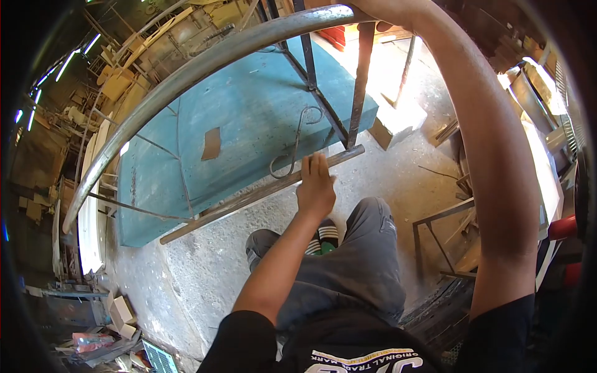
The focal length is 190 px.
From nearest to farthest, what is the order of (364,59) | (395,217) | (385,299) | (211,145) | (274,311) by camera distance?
(364,59) < (274,311) < (385,299) < (211,145) < (395,217)

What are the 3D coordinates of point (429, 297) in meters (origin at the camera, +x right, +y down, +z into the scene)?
(0.781, 0.602, 0.809)

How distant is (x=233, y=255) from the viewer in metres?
1.133

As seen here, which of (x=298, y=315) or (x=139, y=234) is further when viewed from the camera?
(x=139, y=234)

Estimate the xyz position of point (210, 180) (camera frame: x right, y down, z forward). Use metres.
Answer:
(-0.268, -0.048, 0.538)

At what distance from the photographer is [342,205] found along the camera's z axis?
109.8cm

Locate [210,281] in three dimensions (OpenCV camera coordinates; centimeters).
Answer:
(-59.9, 58.5, 111.6)

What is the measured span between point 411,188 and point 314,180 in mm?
854

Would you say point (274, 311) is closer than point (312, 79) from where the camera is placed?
Yes

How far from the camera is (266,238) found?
2.164 ft

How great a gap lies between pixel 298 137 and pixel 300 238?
0.295 meters

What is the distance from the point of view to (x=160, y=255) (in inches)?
54.56

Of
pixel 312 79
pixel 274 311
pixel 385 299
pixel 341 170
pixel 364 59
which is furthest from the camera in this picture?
pixel 341 170

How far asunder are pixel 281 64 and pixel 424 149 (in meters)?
1.029

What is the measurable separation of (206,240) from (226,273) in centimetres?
27.7

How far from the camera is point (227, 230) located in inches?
46.48

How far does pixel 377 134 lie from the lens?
1.086m

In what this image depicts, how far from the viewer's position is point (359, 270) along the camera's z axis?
485 mm

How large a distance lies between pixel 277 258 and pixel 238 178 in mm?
316

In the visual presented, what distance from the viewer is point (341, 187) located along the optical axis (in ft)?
3.661

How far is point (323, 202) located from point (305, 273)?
24.1 cm

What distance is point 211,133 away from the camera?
58.2 centimetres
